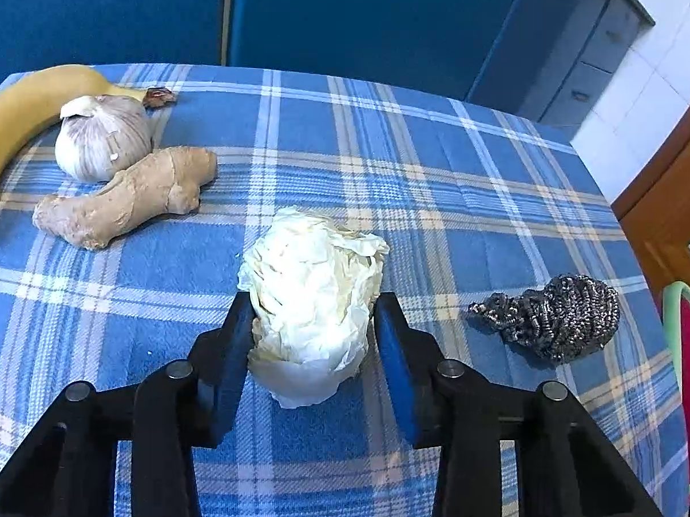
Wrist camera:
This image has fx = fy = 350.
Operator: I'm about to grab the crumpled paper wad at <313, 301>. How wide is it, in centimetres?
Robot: Looks like 3.7 centimetres.
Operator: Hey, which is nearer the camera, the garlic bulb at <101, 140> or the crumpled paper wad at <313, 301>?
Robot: The crumpled paper wad is in front.
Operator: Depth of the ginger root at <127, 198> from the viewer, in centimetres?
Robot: That's 13.5 centimetres.
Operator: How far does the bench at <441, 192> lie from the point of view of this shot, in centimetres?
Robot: Somewhere near 19.9 centimetres.
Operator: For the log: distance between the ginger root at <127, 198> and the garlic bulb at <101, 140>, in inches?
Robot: They're about 1.3 inches apart.
